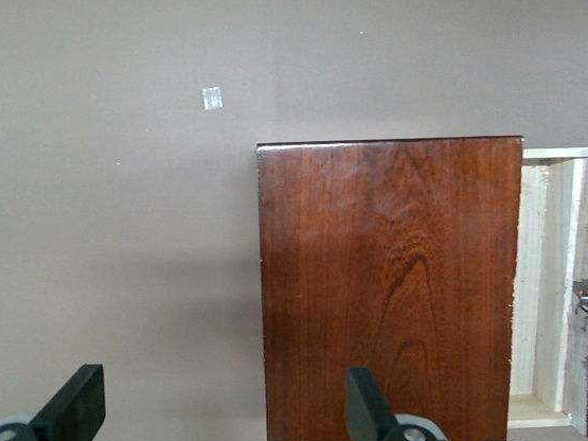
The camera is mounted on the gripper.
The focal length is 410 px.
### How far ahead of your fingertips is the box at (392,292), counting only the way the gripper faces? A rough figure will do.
24 centimetres.

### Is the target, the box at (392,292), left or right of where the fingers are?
Right, I think.

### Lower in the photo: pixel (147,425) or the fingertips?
Pixel (147,425) is lower in the photo.

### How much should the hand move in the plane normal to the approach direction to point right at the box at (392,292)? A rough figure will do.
It's 15 centimetres to the right and 3 centimetres down.

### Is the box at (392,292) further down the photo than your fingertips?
No.

